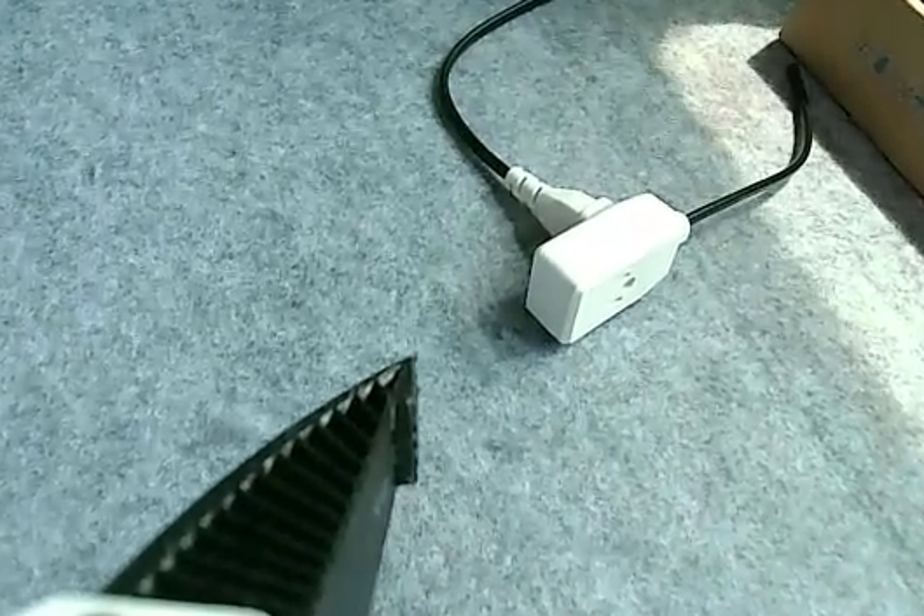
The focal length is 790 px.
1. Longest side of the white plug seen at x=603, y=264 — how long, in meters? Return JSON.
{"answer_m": 0.056}
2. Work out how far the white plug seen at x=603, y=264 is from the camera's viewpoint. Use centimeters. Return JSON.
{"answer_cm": 22.4}
